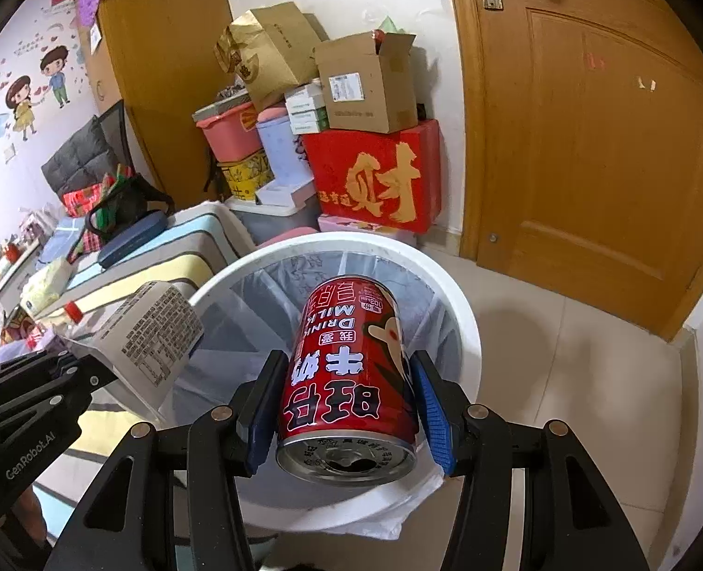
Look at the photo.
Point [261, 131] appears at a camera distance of 85.7 centimetres.
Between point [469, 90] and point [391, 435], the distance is 77.4 centimetres.
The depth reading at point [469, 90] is 55.5 centimetres.
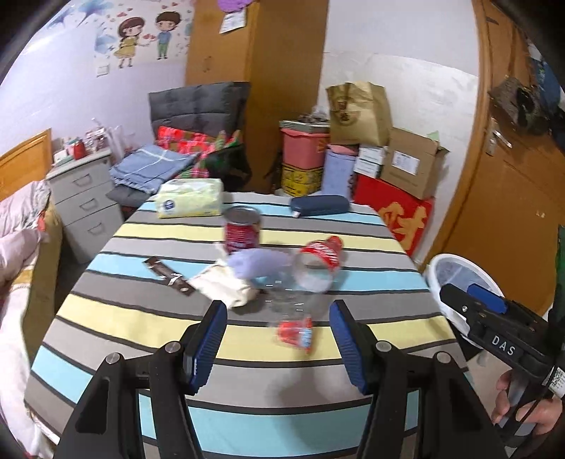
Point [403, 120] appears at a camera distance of 82.4 centimetres.
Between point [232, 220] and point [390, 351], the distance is 22.5 centimetres.
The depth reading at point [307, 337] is 21.3 centimetres.
